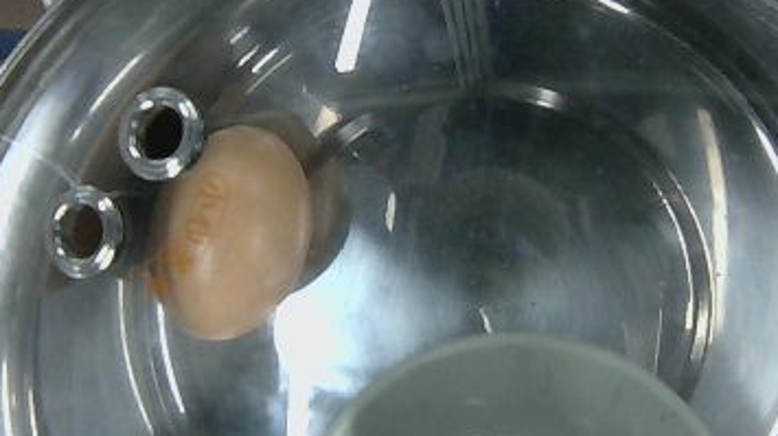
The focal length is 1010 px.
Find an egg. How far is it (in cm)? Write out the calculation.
Pixel: (235, 218)
Edges: (167, 308), (296, 160)
Span in the image = √((296 - 167)² + (308 - 160)²) = 196 px
Physical span ≈ 5.2 cm
Depth = focal length · physical span / span in the image = 1010 · 5.2 / 196 = 26.8 cm
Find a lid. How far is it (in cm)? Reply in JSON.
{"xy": [647, 200], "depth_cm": 29.4}
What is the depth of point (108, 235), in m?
0.234
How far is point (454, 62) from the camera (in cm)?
27.5
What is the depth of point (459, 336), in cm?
29.8
